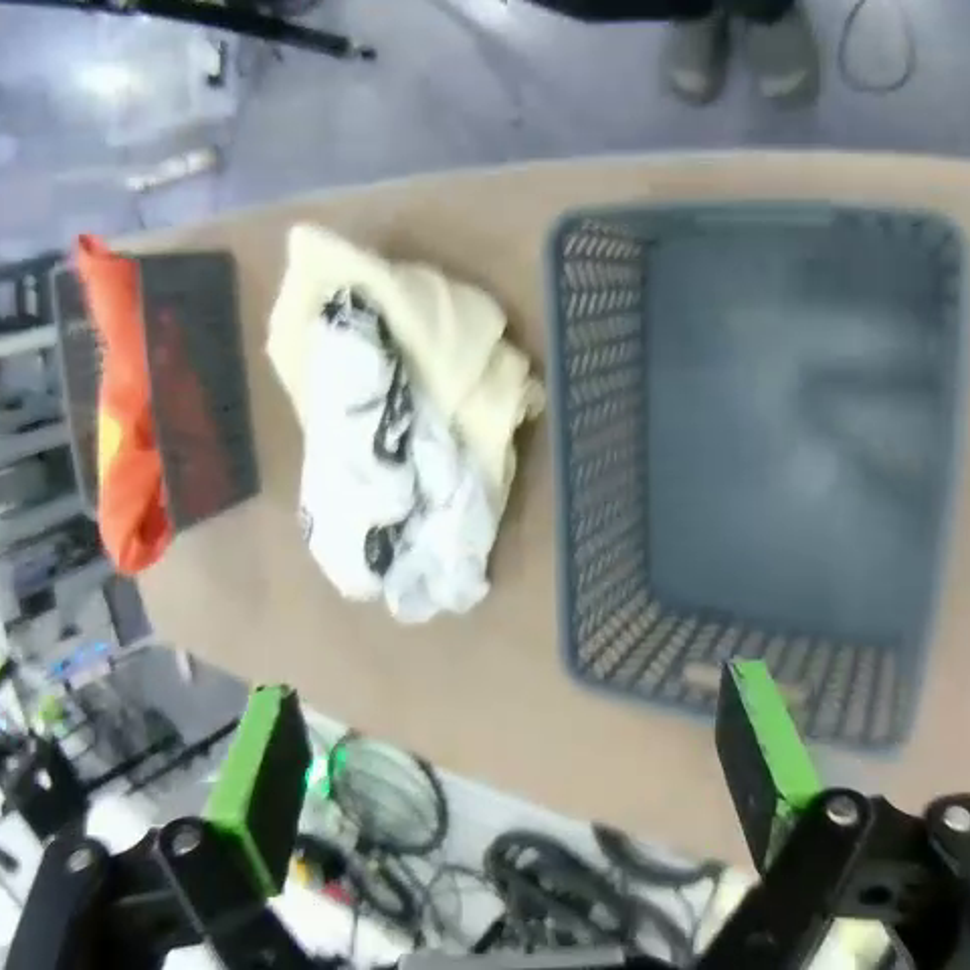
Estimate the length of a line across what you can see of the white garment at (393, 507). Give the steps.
True span ≈ 23.8 cm
Edges: (310, 380), (460, 610)
Span in the image = √((460 - 310)² + (610 - 380)²) = 275 px
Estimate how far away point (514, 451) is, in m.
0.546
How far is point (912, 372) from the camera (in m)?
0.413
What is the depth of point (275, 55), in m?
1.656
